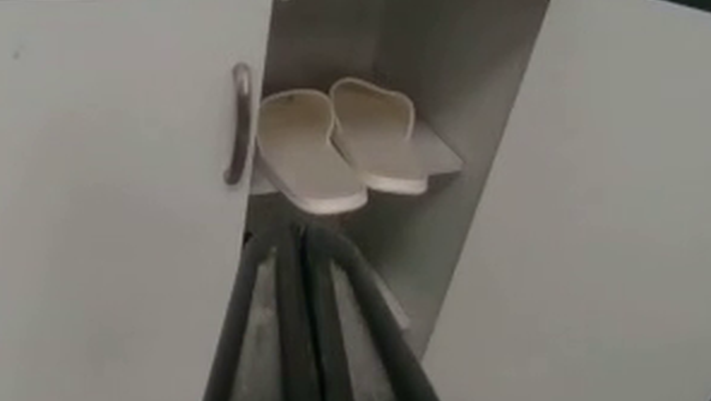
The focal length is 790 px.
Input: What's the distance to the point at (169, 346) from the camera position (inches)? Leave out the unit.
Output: 22.7
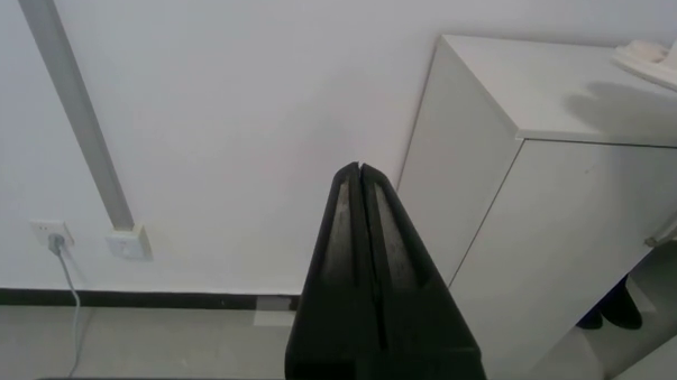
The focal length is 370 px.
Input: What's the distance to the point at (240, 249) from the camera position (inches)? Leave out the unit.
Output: 30.0
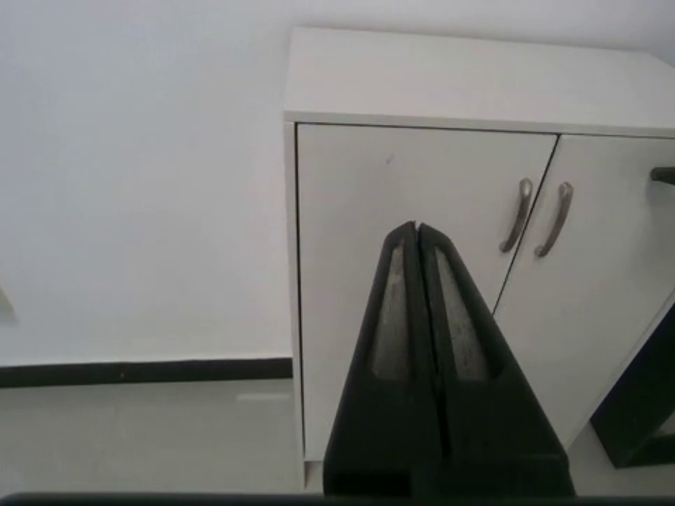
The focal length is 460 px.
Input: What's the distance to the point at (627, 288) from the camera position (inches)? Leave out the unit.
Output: 20.0
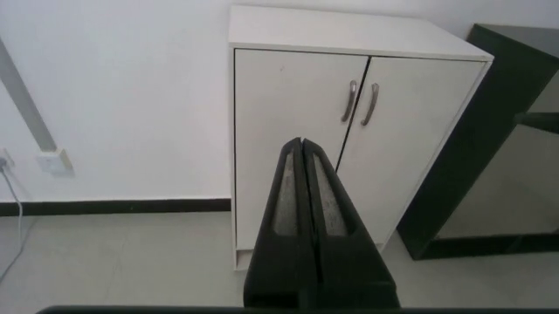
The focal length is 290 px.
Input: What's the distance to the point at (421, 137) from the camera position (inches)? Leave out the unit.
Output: 23.8
